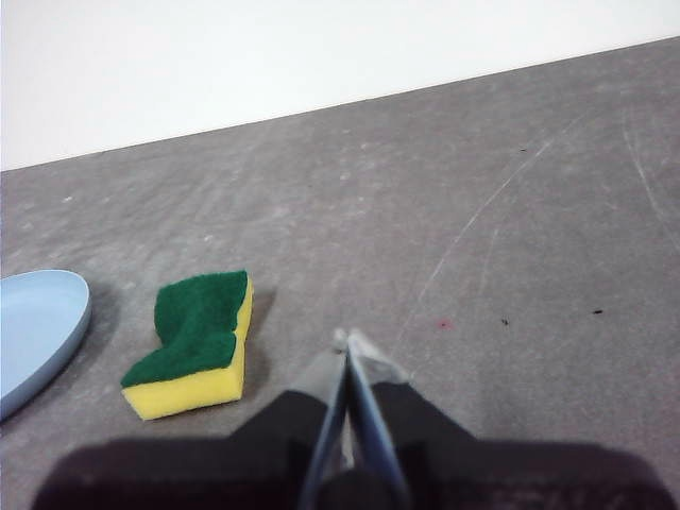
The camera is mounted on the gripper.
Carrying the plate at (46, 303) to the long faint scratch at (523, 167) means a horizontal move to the right in the frame.
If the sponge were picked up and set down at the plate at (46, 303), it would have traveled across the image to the left.
